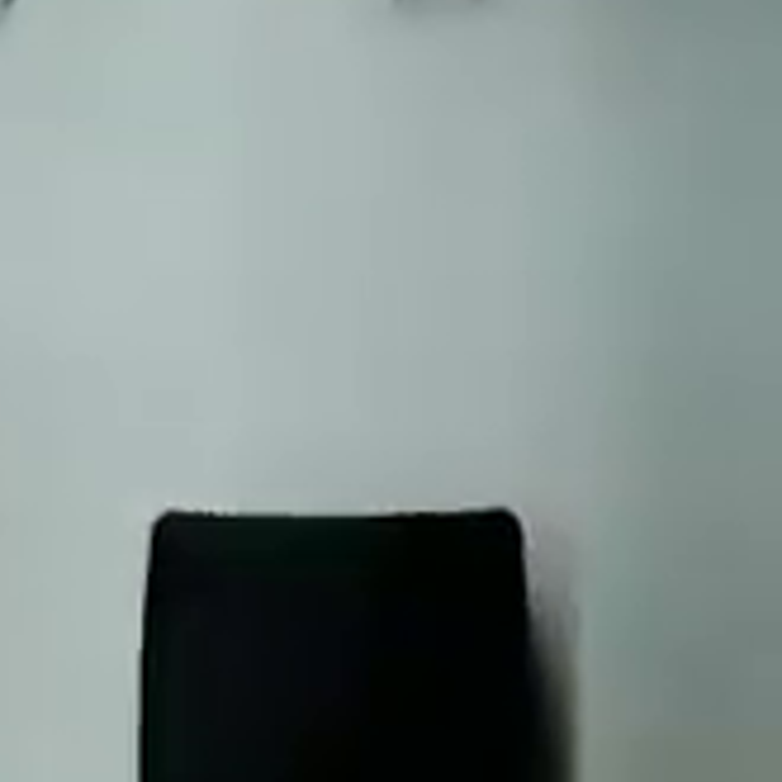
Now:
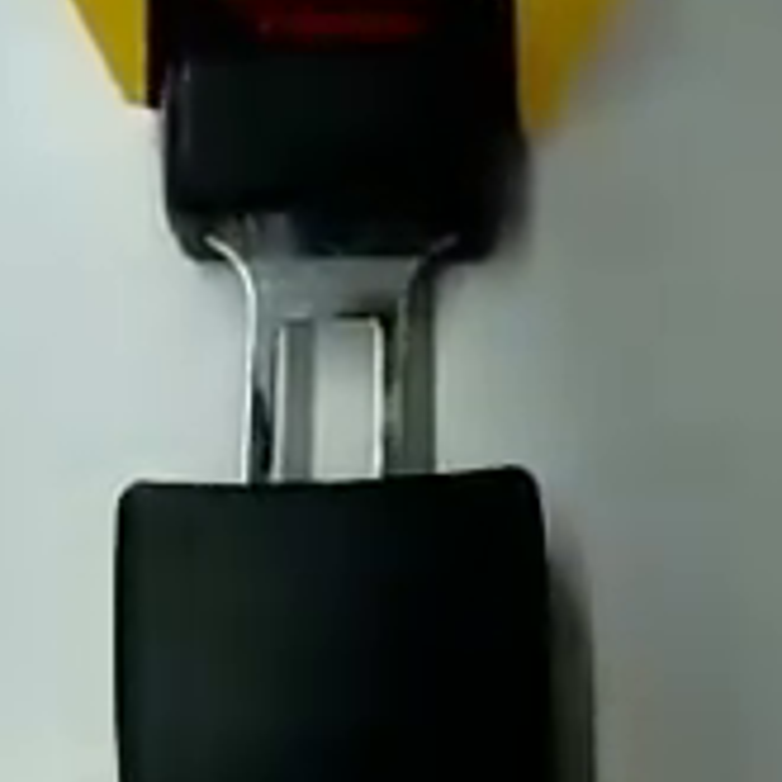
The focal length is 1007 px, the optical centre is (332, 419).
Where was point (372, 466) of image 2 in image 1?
[378, 504]
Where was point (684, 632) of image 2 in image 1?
[669, 665]
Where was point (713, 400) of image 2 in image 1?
[699, 457]
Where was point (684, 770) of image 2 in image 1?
out of view
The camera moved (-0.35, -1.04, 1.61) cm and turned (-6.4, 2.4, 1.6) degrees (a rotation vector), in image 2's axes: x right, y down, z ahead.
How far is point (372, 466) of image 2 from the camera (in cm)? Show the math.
Same point in image 1: (378, 504)
Lens distortion: small
Without the rotation = (378, 504) rotated by (6.4, -2.4, -1.6) degrees = (336, 391)
Shift in y = 391 - 466 = -75 px
Pixels from centre = 391 - 419 = -28 px
Depth = (focal length * move down - pixels from centre * move ahead) / shift = (1007 * (-1.04) - (-28) * 1.61) / (-75) = (-1047.28 - (-45.08)) / (-75) = -1002.2 / (-75) = 13.4 cm
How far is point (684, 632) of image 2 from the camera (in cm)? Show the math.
Same point in image 1: (669, 665)
Lens distortion: too large to triangulate
Estimated depth: about 13.3 cm
